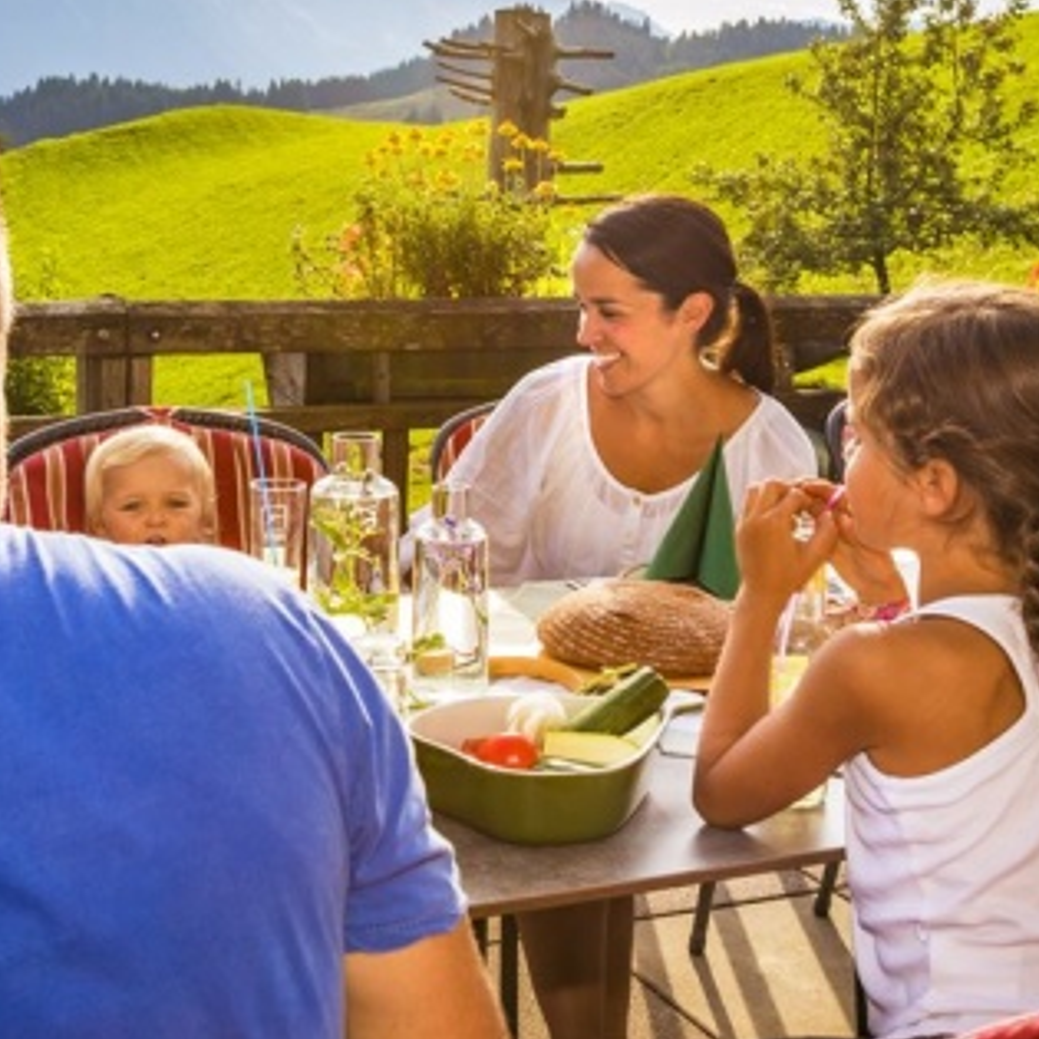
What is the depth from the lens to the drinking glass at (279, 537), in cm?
240.6
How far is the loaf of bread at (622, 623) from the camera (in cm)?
239.3
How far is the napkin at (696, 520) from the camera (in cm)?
264.1
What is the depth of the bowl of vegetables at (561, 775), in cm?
187.4
